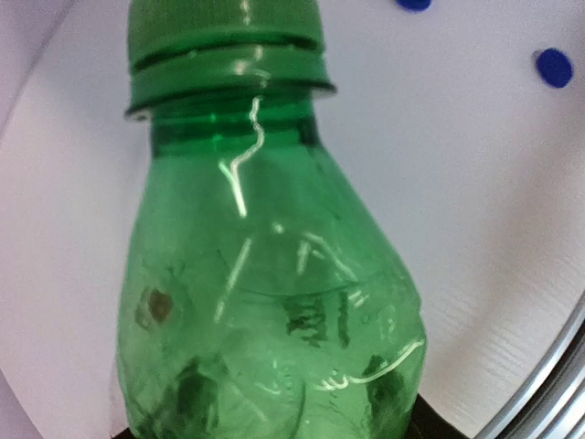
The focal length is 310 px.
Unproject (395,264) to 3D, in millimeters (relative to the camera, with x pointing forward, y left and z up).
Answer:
(191, -68, -32)

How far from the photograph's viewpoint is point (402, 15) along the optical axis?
0.642 feet

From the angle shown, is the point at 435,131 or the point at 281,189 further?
the point at 281,189

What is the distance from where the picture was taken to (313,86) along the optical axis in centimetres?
21.8

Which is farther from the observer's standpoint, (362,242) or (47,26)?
(47,26)

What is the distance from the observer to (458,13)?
0.603 ft

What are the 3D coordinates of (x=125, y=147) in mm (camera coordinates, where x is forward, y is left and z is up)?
(255, 152, 62)

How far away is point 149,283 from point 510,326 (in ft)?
0.917

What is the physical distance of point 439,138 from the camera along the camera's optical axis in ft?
0.610

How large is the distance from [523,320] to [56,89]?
0.541 m

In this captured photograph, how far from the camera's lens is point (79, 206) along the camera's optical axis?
10.62 inches

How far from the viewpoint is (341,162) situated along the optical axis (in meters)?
0.203

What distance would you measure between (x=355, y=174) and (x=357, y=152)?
0.59 inches

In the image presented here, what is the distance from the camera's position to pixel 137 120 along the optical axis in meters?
0.255

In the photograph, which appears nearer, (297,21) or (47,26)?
(297,21)

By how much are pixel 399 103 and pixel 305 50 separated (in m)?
0.086

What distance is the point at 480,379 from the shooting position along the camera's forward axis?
0.167m
